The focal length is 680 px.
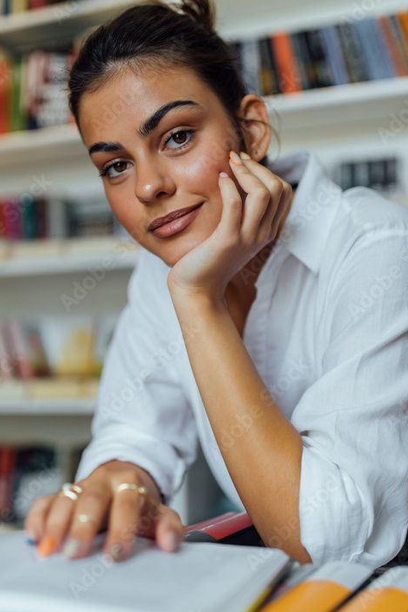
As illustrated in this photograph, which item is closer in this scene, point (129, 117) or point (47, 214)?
point (129, 117)

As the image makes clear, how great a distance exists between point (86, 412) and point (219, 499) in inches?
18.0

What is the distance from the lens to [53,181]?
231 cm

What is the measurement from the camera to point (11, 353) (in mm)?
2106

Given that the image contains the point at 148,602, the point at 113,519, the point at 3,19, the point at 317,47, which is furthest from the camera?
the point at 3,19

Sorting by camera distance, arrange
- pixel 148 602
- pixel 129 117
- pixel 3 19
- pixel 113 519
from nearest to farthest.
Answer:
pixel 148 602, pixel 113 519, pixel 129 117, pixel 3 19

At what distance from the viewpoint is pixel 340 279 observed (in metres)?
0.85

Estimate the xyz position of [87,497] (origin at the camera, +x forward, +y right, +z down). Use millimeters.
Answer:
(592, -100, 164)

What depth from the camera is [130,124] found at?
2.89 ft

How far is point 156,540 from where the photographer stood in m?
0.54

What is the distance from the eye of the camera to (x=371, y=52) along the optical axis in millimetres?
1693

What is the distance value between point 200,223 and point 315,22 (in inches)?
50.9

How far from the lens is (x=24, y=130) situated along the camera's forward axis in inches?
81.9

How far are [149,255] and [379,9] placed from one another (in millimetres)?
1189

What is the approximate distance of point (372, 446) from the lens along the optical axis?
699mm

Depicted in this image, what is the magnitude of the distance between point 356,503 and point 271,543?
95 mm

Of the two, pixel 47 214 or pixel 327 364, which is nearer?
pixel 327 364

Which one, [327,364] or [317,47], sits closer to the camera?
[327,364]

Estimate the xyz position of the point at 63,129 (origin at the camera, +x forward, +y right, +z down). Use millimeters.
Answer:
(1993, -422, -530)

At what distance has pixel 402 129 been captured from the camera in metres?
1.86

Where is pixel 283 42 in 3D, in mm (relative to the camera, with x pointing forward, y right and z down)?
(1765, 210, -699)

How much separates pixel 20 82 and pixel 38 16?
8.2 inches

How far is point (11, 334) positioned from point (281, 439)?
5.16ft
